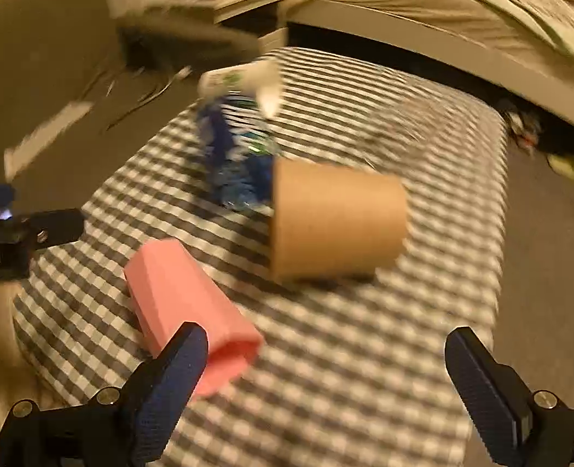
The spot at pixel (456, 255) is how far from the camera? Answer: The depth is 10.7 inches.
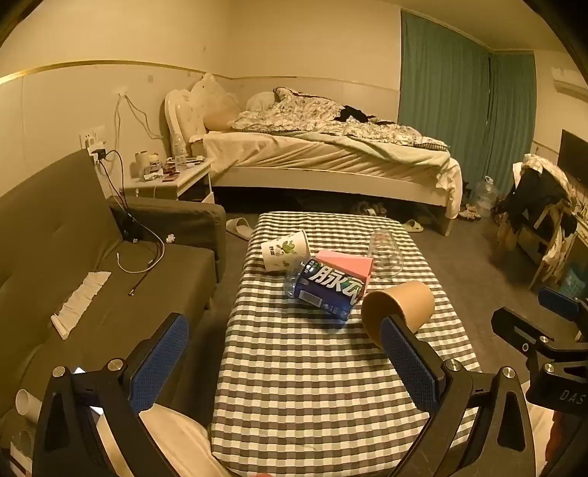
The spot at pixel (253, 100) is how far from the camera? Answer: The depth is 70.1 inches.
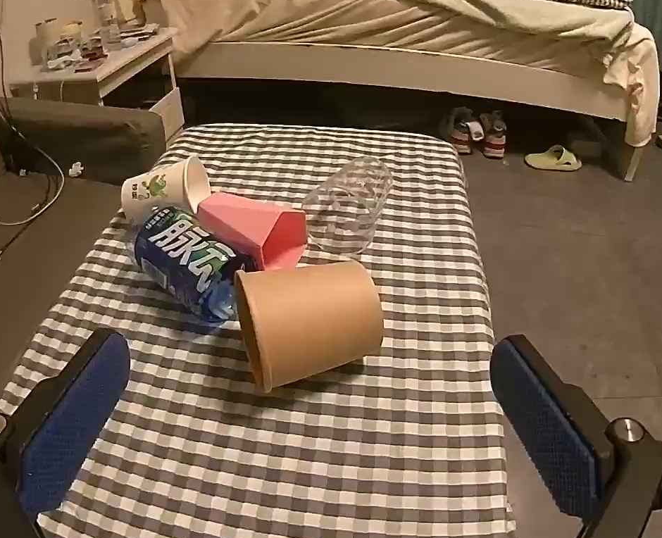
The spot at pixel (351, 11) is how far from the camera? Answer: The depth is 49.1 inches.
